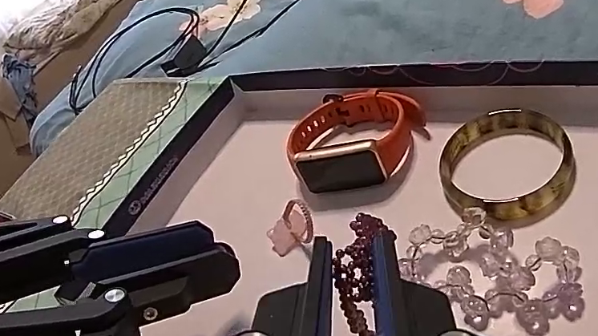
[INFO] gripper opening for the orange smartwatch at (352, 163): 68mm
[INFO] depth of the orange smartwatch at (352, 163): 235mm
